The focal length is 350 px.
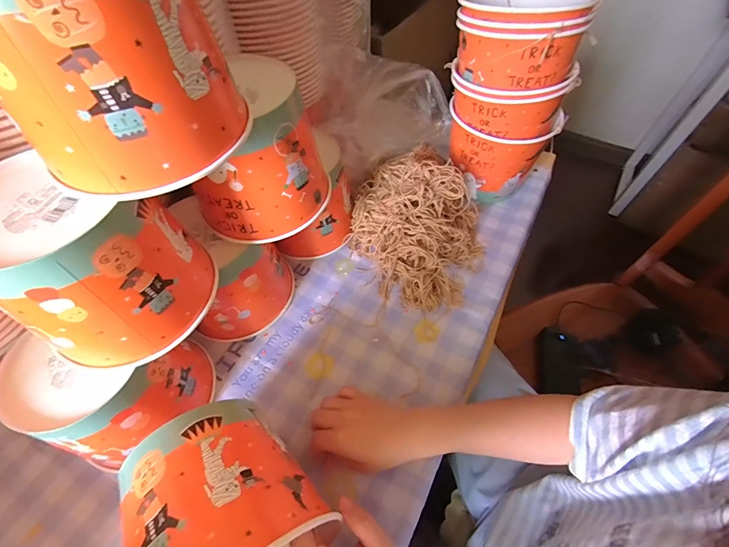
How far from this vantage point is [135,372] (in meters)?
0.324

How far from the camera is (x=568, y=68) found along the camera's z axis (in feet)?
1.552

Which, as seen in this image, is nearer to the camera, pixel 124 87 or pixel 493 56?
pixel 124 87

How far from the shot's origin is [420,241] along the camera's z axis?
509mm

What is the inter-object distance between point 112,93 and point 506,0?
54.3 centimetres

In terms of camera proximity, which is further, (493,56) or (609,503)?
(493,56)

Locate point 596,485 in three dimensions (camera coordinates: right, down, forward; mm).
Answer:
(220, 201, 332)

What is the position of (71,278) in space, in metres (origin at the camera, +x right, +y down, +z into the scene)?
(-0.203, 0.003, 0.242)

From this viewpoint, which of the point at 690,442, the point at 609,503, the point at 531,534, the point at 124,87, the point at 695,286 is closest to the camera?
the point at 124,87

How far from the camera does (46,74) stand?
18.9cm

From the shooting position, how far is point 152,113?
220 mm

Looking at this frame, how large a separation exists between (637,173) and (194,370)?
2.706 m

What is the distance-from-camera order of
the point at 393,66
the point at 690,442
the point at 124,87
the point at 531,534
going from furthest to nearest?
1. the point at 393,66
2. the point at 531,534
3. the point at 690,442
4. the point at 124,87

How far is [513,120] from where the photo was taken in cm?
48.9

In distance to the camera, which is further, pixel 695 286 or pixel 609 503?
pixel 695 286

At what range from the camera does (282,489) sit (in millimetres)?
274

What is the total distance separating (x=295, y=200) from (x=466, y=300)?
28.4 centimetres

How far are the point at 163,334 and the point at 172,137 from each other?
17.8 centimetres

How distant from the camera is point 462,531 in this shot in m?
0.552

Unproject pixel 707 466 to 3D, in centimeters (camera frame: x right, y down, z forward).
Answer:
(23.8, 13.4, 24.3)

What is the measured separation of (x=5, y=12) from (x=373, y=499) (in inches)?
18.23

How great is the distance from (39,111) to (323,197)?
26.1 cm

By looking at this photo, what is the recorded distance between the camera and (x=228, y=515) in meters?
0.249
